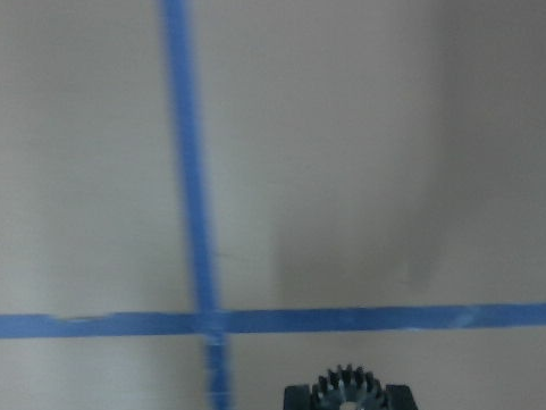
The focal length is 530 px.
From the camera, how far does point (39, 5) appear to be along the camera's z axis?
202 mm

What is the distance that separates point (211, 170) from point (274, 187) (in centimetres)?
2.5

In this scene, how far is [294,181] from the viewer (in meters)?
0.206

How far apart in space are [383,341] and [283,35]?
127 millimetres

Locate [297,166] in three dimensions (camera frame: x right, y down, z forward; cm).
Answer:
(1.0, -1.5, 20.5)

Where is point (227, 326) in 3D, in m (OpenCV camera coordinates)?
(-0.019, 0.050, 0.215)

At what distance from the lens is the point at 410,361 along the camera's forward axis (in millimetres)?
214

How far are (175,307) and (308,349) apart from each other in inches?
2.24

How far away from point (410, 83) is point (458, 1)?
3.4 cm

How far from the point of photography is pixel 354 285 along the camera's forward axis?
210 millimetres

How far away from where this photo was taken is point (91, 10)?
20.2cm

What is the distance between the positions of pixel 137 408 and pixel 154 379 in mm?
15

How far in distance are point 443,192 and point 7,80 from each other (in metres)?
0.172

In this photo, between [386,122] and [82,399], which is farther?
[82,399]

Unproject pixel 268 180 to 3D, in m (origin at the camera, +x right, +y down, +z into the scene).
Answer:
(-0.002, -0.010, 0.207)

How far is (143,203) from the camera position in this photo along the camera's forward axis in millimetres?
210

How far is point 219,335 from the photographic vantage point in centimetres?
21.6

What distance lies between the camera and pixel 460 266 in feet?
0.680

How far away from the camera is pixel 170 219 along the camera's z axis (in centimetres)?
21.1
